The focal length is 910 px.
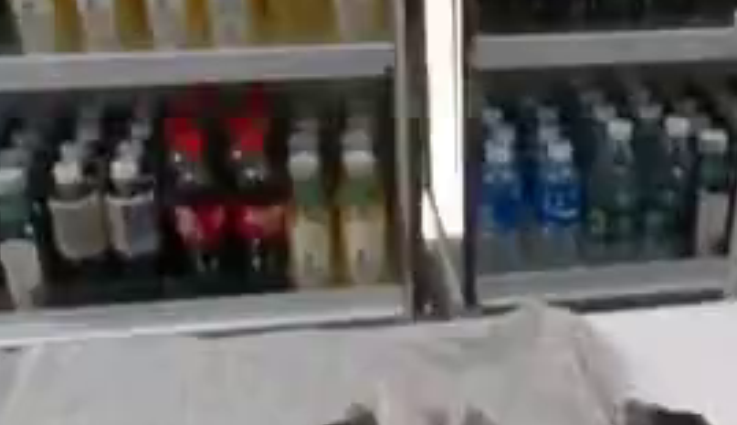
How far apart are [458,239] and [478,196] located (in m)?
0.064

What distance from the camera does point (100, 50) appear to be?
1.112 metres

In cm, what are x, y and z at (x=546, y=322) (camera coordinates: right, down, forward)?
(8.2, 5.0, 40.9)

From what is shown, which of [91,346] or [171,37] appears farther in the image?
[171,37]

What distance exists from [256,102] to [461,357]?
93.2 cm

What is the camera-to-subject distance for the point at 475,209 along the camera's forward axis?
45.12 inches

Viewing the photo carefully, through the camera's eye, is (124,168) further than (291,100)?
No

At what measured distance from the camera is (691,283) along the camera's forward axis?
1.209 meters

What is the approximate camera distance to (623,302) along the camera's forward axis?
4.003 feet

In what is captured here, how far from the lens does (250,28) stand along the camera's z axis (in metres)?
1.110

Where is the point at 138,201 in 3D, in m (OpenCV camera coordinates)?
(-0.280, -0.012, 1.171)

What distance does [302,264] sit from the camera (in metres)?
1.215

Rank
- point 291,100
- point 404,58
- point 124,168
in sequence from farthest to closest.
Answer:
point 291,100 → point 124,168 → point 404,58

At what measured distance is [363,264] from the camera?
121.9cm

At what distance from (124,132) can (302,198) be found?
0.289 metres

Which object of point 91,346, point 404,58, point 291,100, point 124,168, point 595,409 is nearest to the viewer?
point 595,409

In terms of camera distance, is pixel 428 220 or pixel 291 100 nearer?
pixel 428 220

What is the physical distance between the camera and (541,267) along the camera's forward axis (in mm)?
1234

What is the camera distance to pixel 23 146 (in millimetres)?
1256

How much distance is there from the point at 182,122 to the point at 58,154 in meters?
0.181

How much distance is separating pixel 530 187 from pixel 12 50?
0.648 meters

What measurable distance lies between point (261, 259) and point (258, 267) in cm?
1.3

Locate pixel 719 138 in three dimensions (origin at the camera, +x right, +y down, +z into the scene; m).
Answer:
(0.476, -0.101, 1.183)
